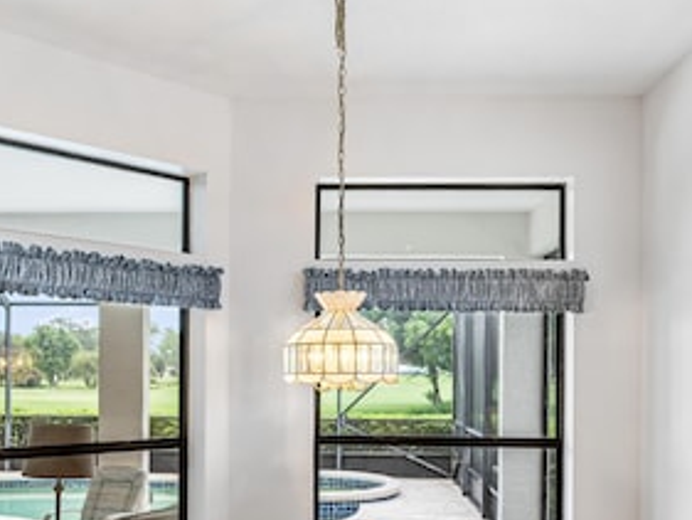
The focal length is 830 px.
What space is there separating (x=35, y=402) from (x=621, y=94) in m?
2.98

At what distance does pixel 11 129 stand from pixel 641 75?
2667mm

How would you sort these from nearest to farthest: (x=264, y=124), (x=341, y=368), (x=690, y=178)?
(x=341, y=368), (x=690, y=178), (x=264, y=124)

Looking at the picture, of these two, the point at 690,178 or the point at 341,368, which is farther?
the point at 690,178

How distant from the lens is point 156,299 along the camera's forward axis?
11.7ft

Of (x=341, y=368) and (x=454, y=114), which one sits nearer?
(x=341, y=368)

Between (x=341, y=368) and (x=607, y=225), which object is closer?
(x=341, y=368)

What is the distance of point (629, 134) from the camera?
4000 mm

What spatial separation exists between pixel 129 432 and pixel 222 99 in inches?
63.5

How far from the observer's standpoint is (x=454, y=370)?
402 cm

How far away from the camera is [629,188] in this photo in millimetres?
3968

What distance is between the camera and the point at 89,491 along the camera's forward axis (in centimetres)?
348

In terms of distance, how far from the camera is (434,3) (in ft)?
9.98

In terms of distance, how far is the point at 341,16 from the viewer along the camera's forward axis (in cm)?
279

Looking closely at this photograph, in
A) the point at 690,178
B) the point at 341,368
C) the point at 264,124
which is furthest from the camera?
the point at 264,124

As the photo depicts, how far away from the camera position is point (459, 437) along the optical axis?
3.98 metres

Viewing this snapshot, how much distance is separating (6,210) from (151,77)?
880 millimetres

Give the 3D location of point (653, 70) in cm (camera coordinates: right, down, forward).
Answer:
(132, -80, 368)

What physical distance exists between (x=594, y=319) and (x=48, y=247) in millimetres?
2467

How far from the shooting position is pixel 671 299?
3563 mm

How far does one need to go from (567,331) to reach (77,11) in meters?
2.56

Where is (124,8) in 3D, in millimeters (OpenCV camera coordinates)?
(-808, -901, 3088)

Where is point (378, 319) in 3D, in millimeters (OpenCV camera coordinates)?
(155, 301, 4069)
